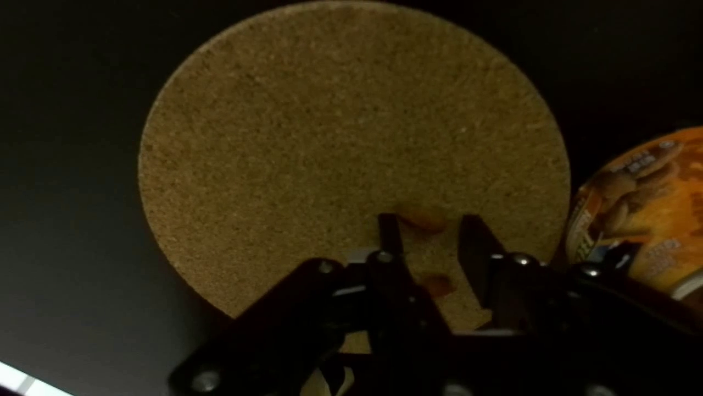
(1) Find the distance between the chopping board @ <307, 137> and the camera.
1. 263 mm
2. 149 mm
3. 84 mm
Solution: 2. 149 mm
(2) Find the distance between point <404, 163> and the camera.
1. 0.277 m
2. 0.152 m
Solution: 2. 0.152 m
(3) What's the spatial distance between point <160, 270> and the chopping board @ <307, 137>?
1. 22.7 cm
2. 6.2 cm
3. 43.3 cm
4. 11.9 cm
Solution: 4. 11.9 cm
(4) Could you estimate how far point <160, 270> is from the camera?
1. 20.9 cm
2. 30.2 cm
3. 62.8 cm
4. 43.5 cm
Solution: 1. 20.9 cm
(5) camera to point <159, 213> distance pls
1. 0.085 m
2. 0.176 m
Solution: 2. 0.176 m
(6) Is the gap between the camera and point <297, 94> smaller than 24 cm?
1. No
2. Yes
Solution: 2. Yes
